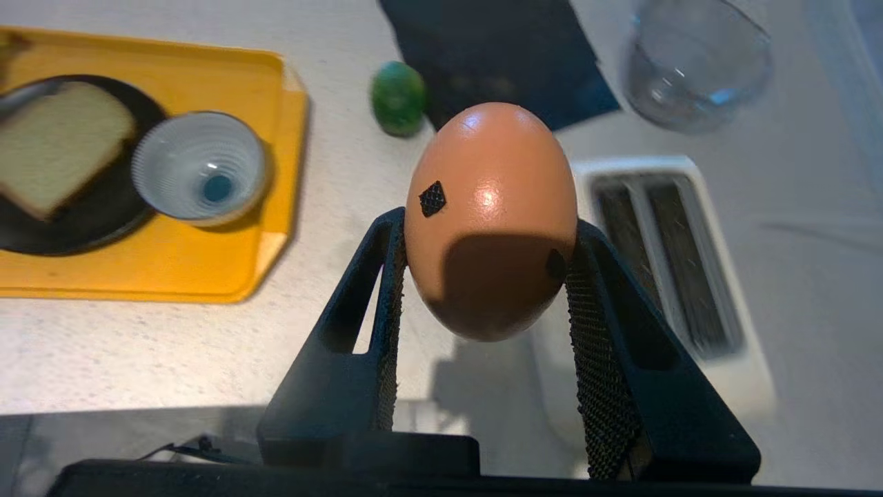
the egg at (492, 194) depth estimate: 0.09 m
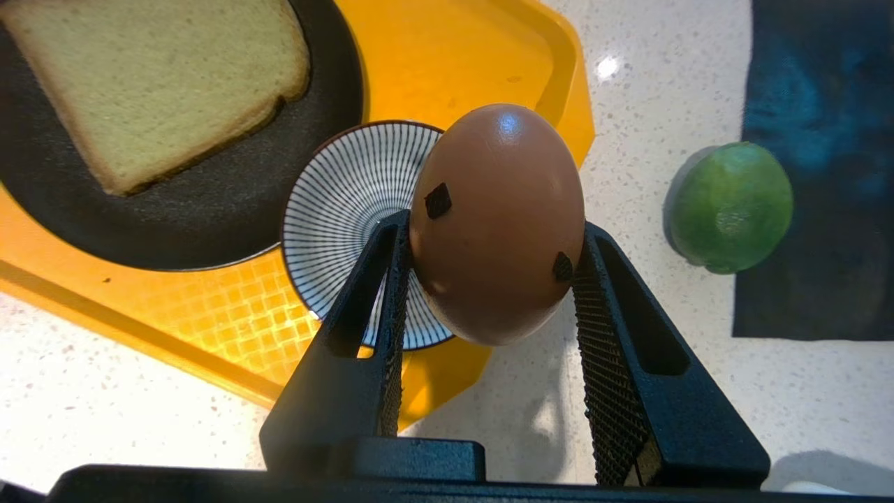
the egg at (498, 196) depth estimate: 0.09 m
